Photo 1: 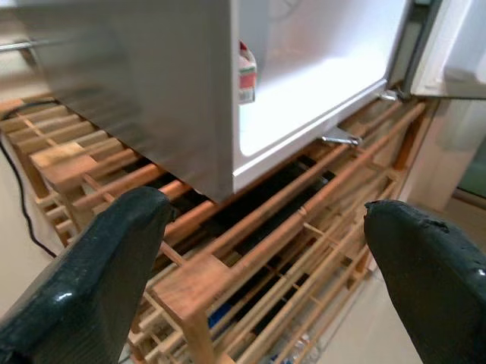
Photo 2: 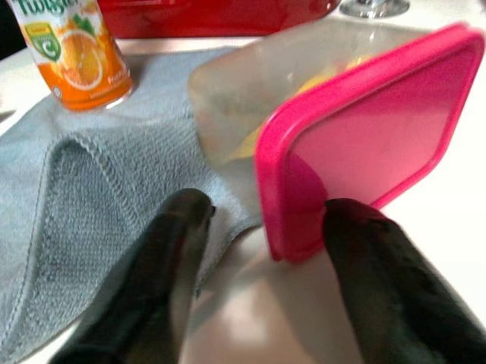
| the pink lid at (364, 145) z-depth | 103 mm. |
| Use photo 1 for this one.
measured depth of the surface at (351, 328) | 845 mm. |
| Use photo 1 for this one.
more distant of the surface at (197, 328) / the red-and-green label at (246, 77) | The red-and-green label at (246, 77). |
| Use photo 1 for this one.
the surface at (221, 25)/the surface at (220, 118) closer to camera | The surface at (221, 25). |
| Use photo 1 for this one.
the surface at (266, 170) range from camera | 338 mm. |
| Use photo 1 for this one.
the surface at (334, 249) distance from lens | 574 mm. |
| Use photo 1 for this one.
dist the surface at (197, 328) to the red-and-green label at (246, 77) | 289 mm. |
